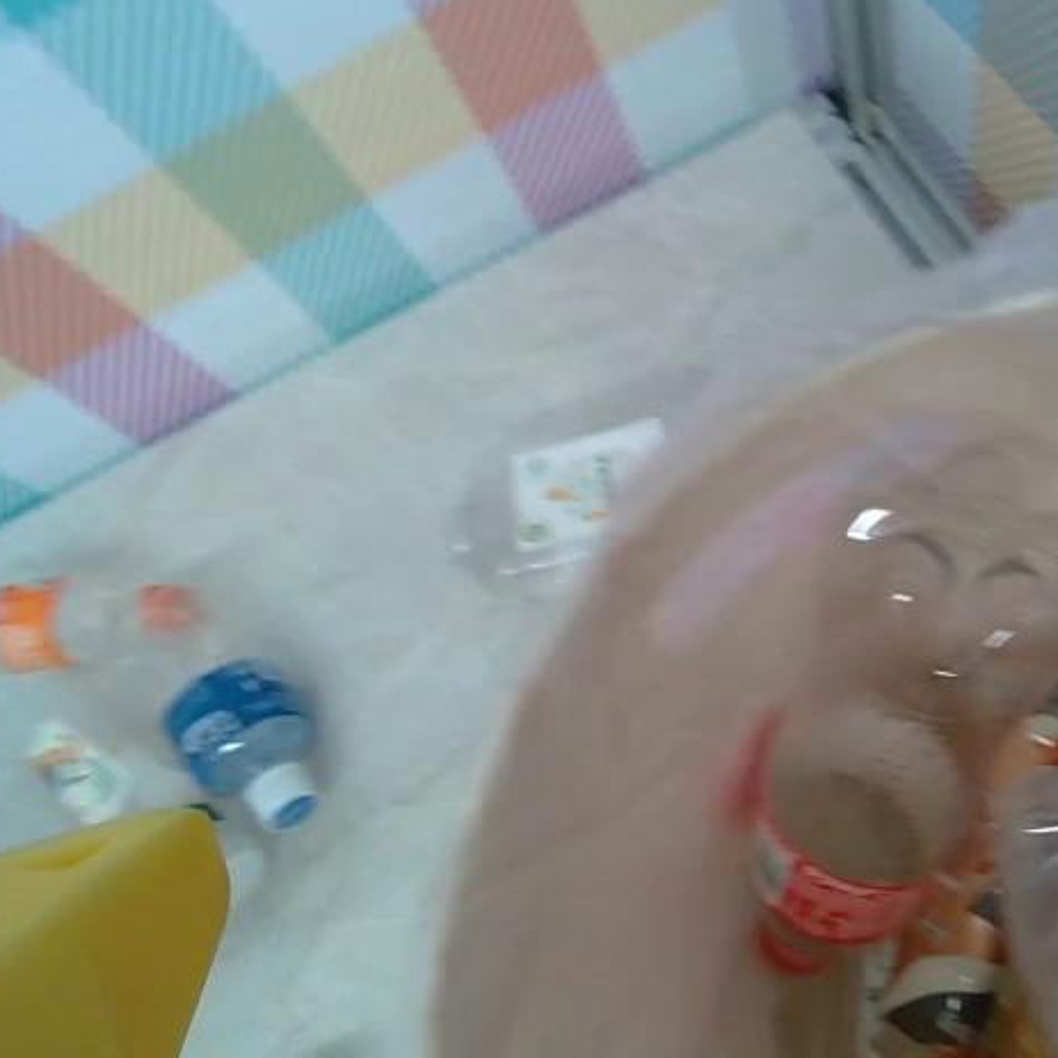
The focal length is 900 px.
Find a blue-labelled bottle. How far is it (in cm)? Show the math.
Position in the image: (241, 727)
Endpoints: (192, 681), (316, 805)
Apparent size = √((316 − 192)² + (805 − 681)²) = 175 px
Actual size ≈ 9.7 cm
Distance from the camera = focal length × actual size / apparent size = 900 × 9.7 / 175 = 49.9 cm
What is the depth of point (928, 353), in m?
0.180
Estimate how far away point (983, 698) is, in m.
0.290
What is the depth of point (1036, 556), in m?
0.245
